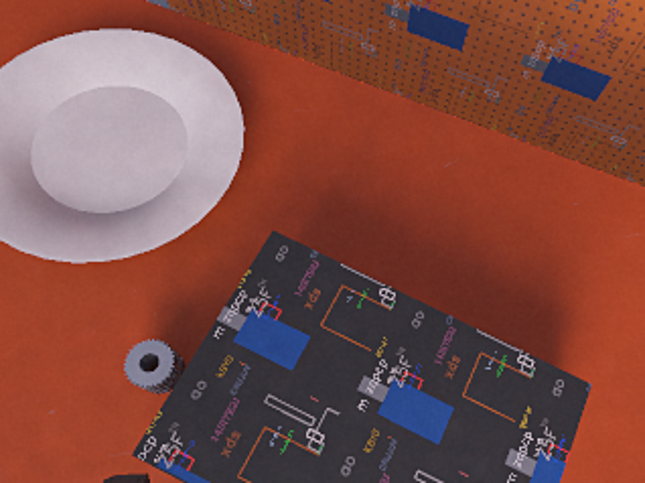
1. Between the plate at pixel (98, 145) and pixel (609, 11), which is nearer the lens?
a) the plate at pixel (98, 145)
b) pixel (609, 11)
a
2. Between pixel (33, 289) and the book at pixel (374, 433), which is nearer the lens?
a) pixel (33, 289)
b) the book at pixel (374, 433)
b
3. Between pixel (114, 171) and the gear at pixel (149, 362), which is nearer the lens?
a) pixel (114, 171)
b) the gear at pixel (149, 362)
b
4. Between pixel (124, 19) and pixel (82, 388), which is nearer the lens?
a) pixel (124, 19)
b) pixel (82, 388)
b
5. depth of pixel (528, 102)
a) 37.9 cm
b) 73.1 cm
b
6. How far apart are the book at pixel (374, 433) and the plate at pixel (98, 145) in real space, point to point?
a) 14.2 cm
b) 22.5 cm
c) 8.9 cm
d) 35.8 cm
b
7. Estimate the distance that separates the gear at pixel (149, 362) and pixel (528, 102).
a) 427.3 cm
b) 120.0 cm
c) 63.6 cm
d) 226.5 cm
c
8. What is the true 3D distance from pixel (33, 289) to pixel (82, 388)?
a) 12.2 cm
b) 6.0 cm
c) 8.6 cm
b
